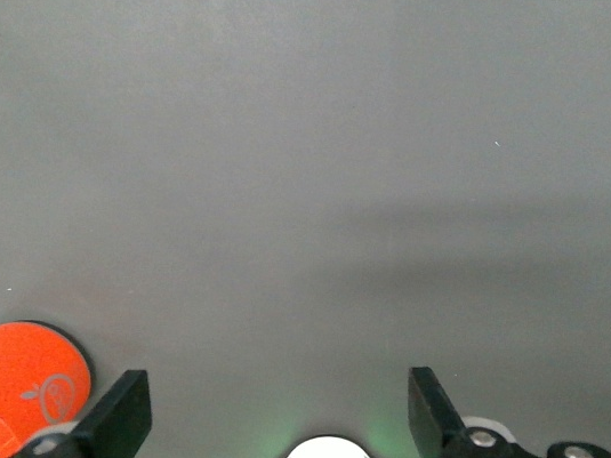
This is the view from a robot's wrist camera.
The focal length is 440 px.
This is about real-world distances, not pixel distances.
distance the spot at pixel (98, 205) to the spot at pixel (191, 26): 10.6 inches
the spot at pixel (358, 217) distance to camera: 23.8 inches
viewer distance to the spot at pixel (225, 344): 26.5 inches
